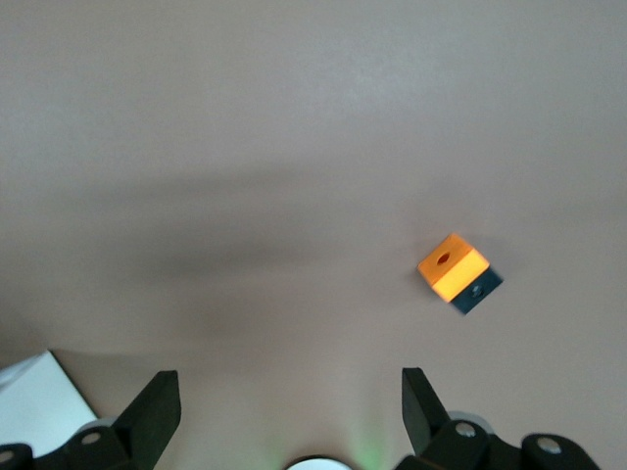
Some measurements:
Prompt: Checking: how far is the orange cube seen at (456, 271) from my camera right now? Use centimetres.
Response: 48.2 cm.

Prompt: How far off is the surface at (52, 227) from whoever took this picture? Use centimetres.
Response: 53.0 cm.

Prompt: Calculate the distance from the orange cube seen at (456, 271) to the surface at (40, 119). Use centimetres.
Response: 57.0 cm.

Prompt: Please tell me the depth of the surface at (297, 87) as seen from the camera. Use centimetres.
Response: 48.0 cm.

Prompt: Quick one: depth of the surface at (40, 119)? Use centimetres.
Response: 48.6 cm.

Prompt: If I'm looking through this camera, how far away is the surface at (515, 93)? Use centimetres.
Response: 48.5 cm.

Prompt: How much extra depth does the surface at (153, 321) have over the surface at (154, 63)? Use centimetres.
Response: 10.9 cm.

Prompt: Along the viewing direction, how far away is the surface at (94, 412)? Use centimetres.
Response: 62.1 cm.

